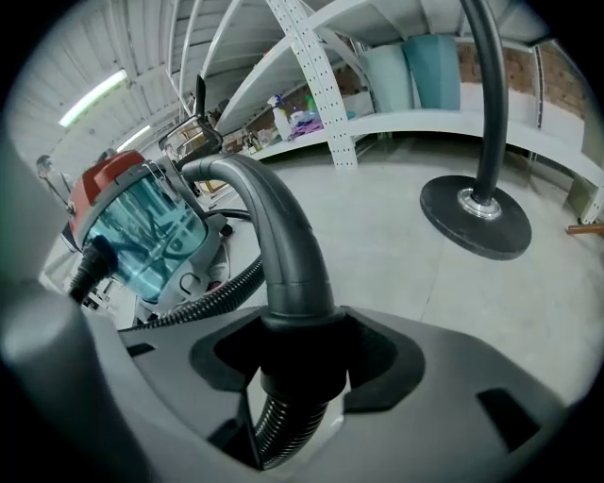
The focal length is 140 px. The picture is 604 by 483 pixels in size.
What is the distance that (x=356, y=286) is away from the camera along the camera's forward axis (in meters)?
0.22

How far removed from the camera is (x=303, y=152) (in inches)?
48.38

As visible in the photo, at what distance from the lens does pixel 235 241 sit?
0.47 metres

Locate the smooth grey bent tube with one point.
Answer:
(274, 226)

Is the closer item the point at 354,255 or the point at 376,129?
the point at 354,255

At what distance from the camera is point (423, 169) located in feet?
1.26

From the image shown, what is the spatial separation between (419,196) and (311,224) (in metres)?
0.30

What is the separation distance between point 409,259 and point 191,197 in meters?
0.65

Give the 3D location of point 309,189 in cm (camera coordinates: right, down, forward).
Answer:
(2.7, -19.8, 56.0)

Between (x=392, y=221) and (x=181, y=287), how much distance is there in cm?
47.6

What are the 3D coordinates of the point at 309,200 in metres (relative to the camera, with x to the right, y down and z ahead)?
(0.023, -0.131, 0.489)

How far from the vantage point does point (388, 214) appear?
0.31 meters

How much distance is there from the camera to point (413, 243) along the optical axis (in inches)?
9.04

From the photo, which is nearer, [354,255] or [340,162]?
[354,255]

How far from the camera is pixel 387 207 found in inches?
12.83

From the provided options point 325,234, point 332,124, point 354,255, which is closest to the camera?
point 354,255

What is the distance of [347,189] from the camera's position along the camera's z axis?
454 millimetres

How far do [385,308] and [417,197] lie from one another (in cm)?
30.4
